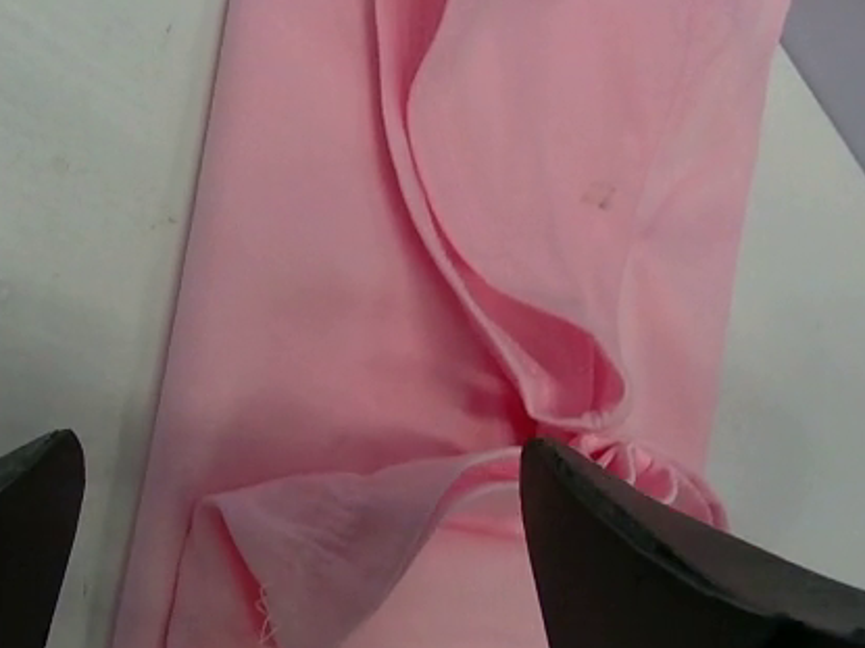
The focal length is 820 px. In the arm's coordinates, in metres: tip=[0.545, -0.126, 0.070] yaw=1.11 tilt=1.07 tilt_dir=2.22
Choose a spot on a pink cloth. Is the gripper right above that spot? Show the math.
Pink cloth: at (482, 142)
Going straight down, the gripper lands at: (184, 433)
Gap right in the picture ≈ 0.092 m
Gap up in the picture ≈ 0.082 m
Picture right, in the arm's axes = (cos(yaw), sin(yaw)) = (cos(1.11), sin(1.11)) = (0.445, 0.896)
Picture up, in the arm's axes = (-sin(yaw), cos(yaw)) = (-0.896, 0.445)
Move = gap right × picture right + gap up × picture up = 0.092 × (0.445, 0.896) + 0.082 × (-0.896, 0.445) = (-0.033, 0.119) m
New position = tip + move = (0.545, -0.126) + (-0.033, 0.119) = (0.512, -0.007) m
Length of the move = √((-0.033)² + 0.119²) = 0.123 m
Lined up (within 0.02 m)? 0.123 ≥ 0.02, so no
